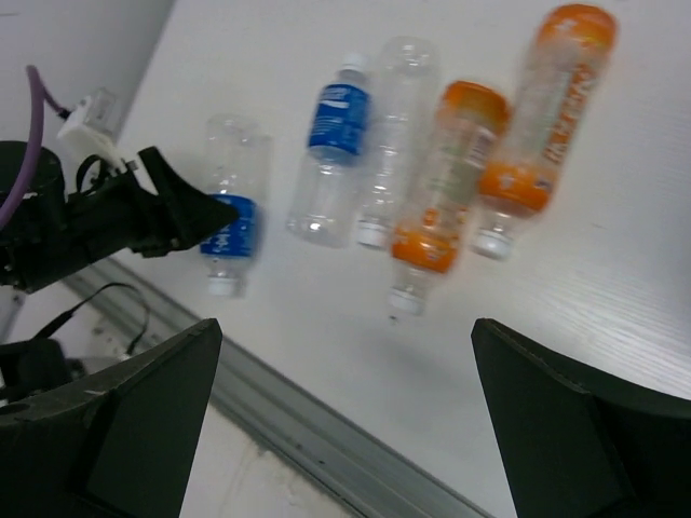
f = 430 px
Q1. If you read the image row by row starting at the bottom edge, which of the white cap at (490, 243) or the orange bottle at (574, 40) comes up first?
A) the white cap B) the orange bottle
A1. A

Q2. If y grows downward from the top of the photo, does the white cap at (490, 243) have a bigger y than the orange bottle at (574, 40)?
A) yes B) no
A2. A

